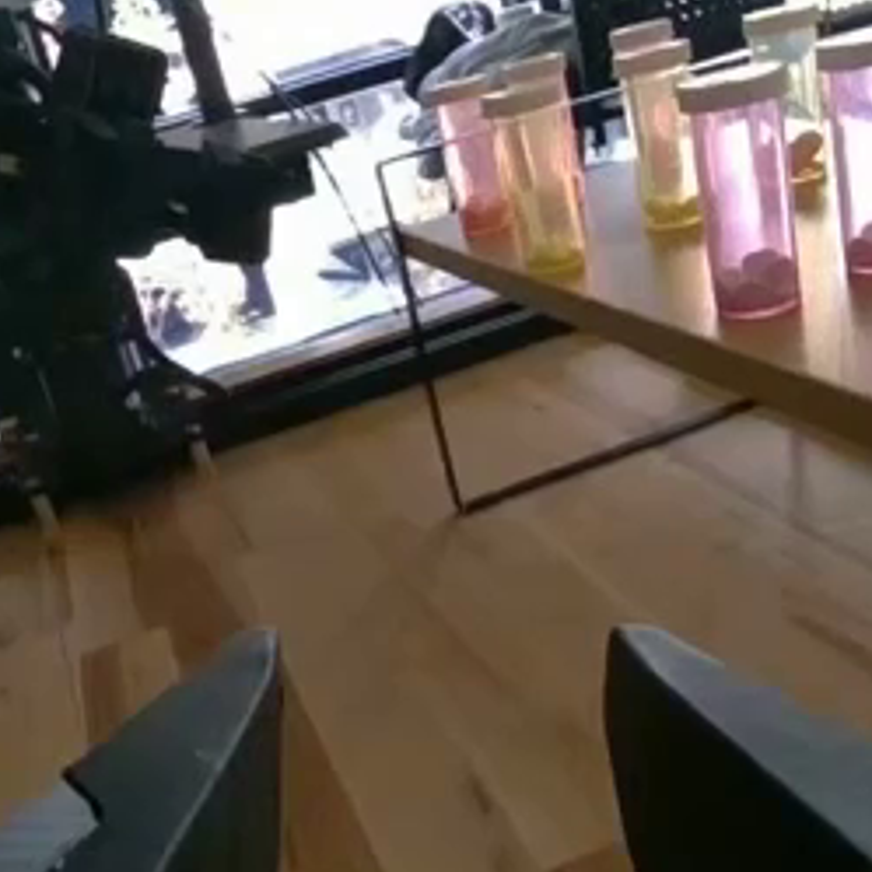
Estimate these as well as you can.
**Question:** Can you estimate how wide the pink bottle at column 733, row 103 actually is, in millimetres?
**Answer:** Somewhere near 22 mm.

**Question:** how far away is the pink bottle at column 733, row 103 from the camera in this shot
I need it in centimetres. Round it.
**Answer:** About 28 cm.

